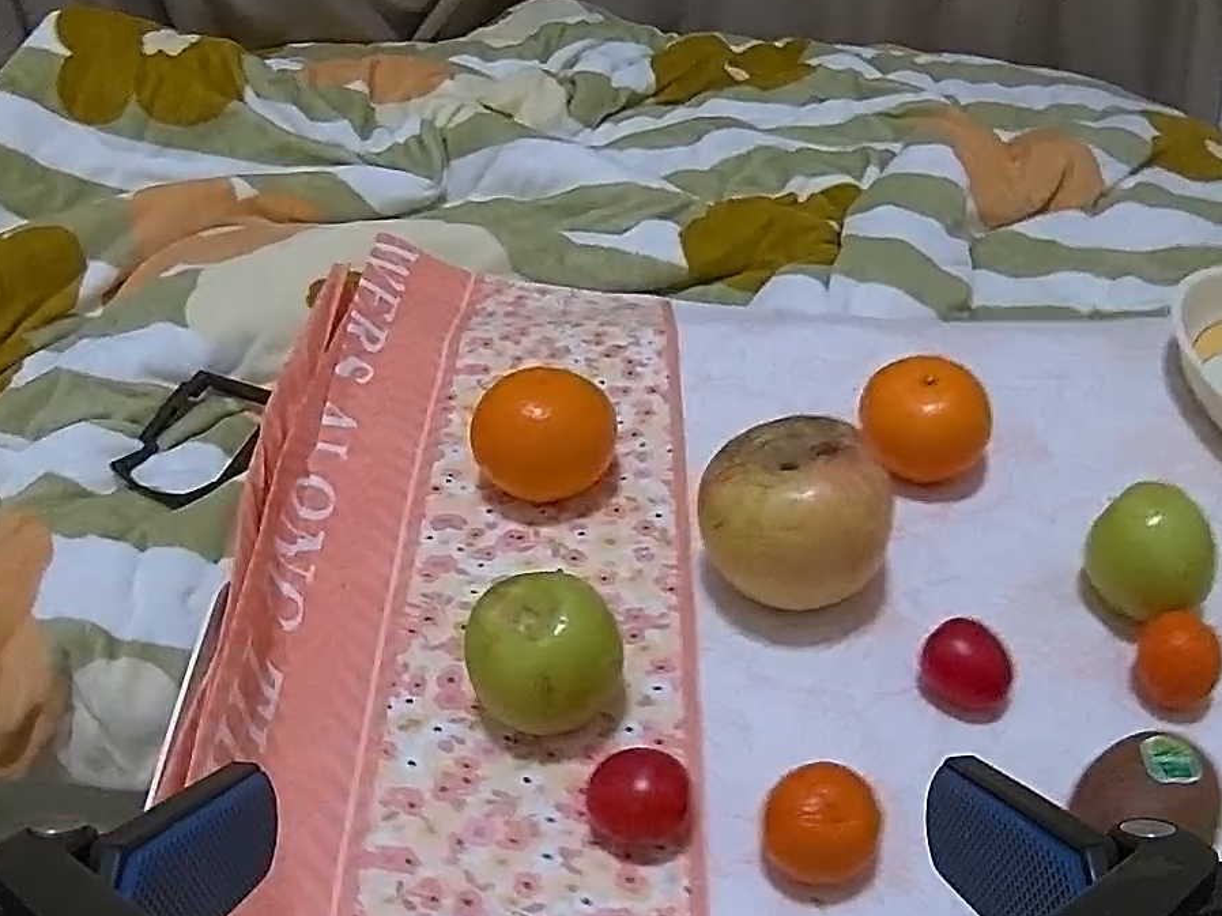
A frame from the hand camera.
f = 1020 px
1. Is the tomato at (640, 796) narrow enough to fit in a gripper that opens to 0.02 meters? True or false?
False.
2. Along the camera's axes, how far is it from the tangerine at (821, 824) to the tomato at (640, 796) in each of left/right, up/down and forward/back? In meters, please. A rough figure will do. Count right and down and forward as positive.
-0.05, -0.01, 0.02
